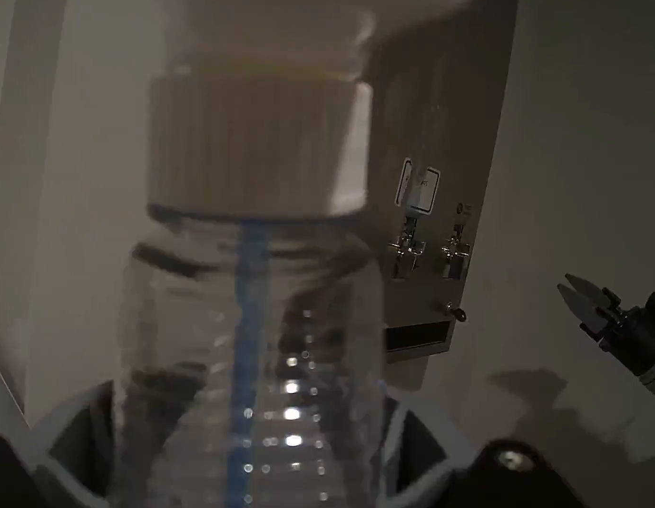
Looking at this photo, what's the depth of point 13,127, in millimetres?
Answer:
roughly 405 millimetres
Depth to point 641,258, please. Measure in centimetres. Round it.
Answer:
roughly 82 centimetres
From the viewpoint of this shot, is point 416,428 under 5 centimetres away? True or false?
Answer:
false
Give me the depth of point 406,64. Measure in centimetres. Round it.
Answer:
roughly 52 centimetres
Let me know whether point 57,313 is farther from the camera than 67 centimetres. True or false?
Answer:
false
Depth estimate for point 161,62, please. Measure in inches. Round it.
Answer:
roughly 15 inches
